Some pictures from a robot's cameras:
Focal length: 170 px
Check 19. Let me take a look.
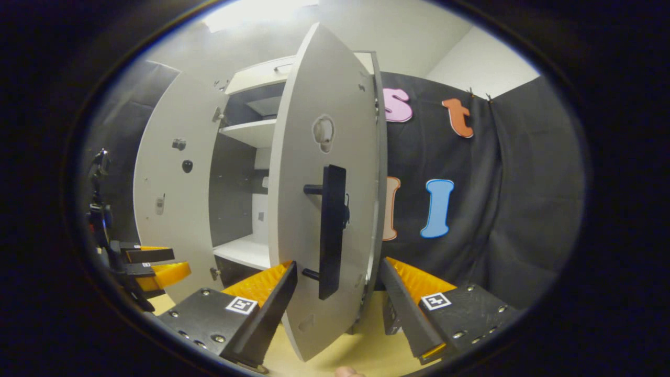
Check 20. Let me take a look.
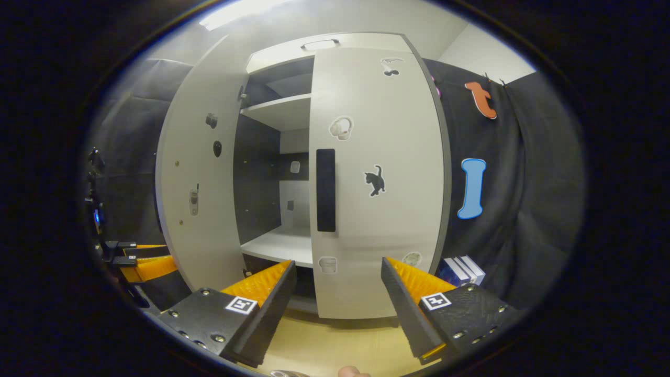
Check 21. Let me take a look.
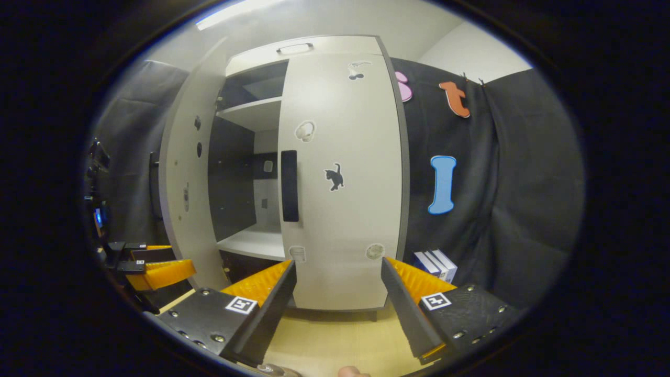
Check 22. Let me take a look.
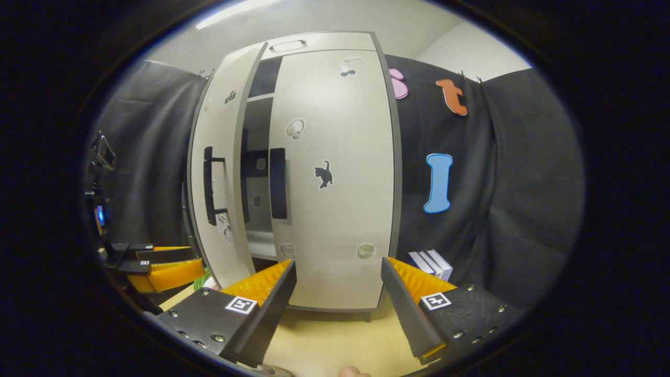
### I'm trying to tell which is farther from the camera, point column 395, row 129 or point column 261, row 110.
point column 261, row 110

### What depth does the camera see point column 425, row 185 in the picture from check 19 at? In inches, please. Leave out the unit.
25.3

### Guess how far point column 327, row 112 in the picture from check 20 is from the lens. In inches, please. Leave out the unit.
11.5

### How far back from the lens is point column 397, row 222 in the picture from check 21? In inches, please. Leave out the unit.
12.5

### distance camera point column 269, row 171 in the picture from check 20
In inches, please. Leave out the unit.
21.8

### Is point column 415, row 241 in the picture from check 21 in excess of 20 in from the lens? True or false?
true

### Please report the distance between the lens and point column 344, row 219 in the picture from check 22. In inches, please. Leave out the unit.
12.4

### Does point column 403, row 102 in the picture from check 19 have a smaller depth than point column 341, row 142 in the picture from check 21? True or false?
false

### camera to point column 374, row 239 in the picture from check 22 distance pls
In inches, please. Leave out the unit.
12.5

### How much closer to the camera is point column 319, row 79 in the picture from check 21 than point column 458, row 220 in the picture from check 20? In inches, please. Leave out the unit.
11.1

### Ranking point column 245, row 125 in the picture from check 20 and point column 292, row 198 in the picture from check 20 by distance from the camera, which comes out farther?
point column 292, row 198 in the picture from check 20

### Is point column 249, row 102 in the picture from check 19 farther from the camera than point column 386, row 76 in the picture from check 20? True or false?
true

